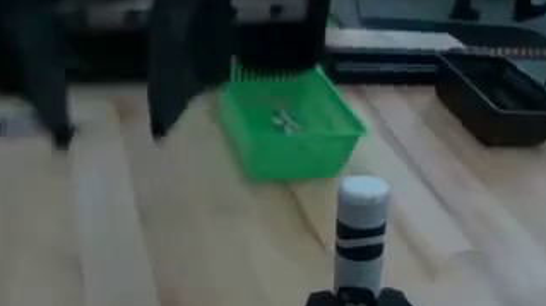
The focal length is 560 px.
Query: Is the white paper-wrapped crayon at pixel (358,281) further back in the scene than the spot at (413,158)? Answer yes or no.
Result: No.
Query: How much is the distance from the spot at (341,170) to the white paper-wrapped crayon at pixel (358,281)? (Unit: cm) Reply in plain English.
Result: The spot at (341,170) and the white paper-wrapped crayon at pixel (358,281) sit about 44.9 centimetres from each other.
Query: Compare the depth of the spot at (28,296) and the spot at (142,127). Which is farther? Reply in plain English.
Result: In this photo, of the spot at (28,296) and the spot at (142,127), the more distant one is the spot at (142,127).
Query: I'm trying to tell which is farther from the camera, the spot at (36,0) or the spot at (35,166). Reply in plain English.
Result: Checking the spot at (36,0) against the spot at (35,166), the farther from the camera turns out to be the spot at (35,166).
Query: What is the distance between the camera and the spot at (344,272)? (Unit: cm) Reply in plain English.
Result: In camera coordinates, the spot at (344,272) has a depth of 9.7 centimetres.
